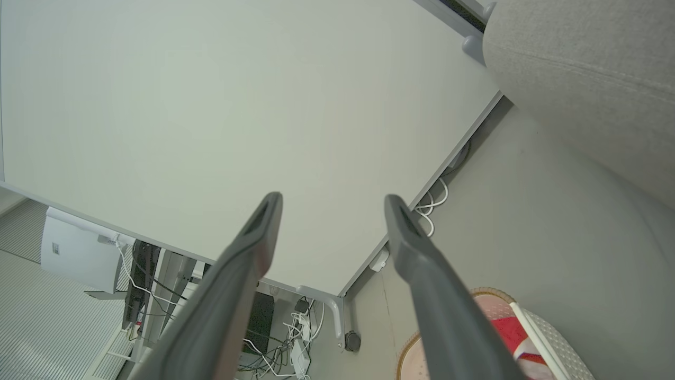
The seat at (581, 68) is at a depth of 21.3 cm.
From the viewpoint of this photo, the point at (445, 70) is 63.7 cm away.
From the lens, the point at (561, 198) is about 50.2 cm away.
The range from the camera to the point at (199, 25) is 55.8 cm.
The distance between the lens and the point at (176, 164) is 72.1 cm.
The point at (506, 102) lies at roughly 73.5 cm from the camera.
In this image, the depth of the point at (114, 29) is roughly 55.0 cm.
